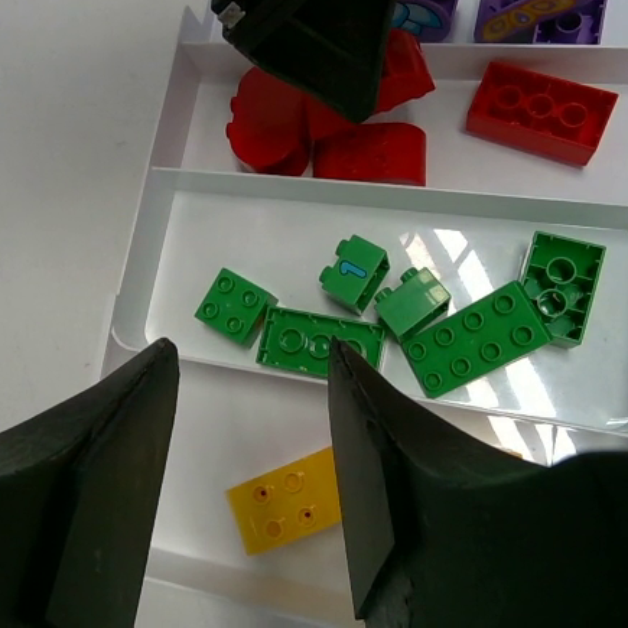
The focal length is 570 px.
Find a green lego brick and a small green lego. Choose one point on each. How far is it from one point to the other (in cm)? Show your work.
Green lego brick: pixel (495, 331), depth: about 25.8 cm
Small green lego: pixel (351, 282), depth: about 27.7 cm
Offset in the image plane: about 6.8 cm
Depth offset = 27.7 - 25.8 = 1.9 cm
Total distance = sqrt(offset in the image plane^2 + depth offset^2) = sqrt(6.8^2 + 1.9^2) = 7.1 cm
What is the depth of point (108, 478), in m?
0.089
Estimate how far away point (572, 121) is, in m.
0.280
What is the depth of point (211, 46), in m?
0.335
